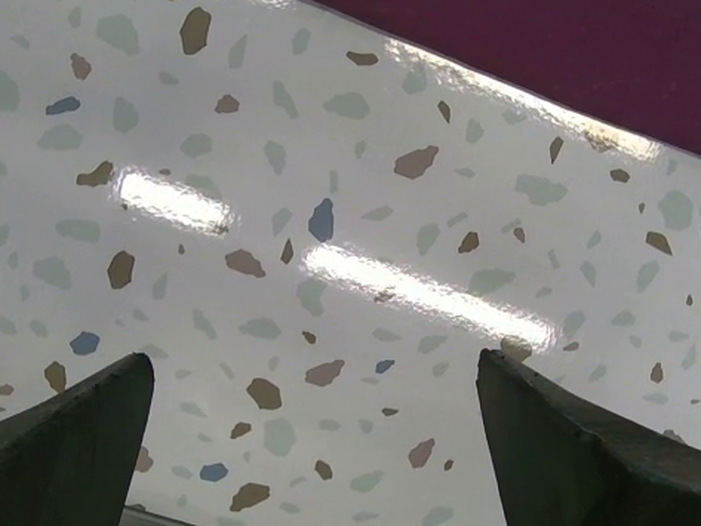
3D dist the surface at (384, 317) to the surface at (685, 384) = 7 in
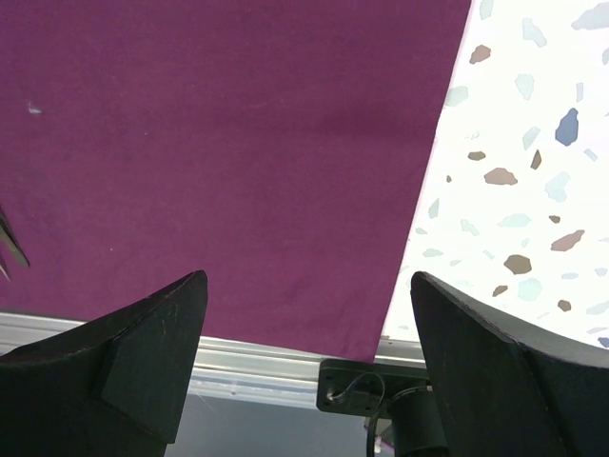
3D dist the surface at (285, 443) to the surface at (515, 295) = 12 in
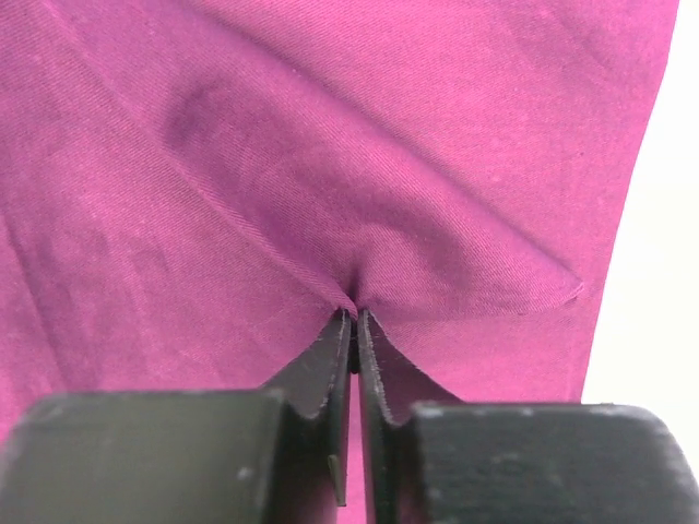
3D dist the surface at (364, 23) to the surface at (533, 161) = 3 in
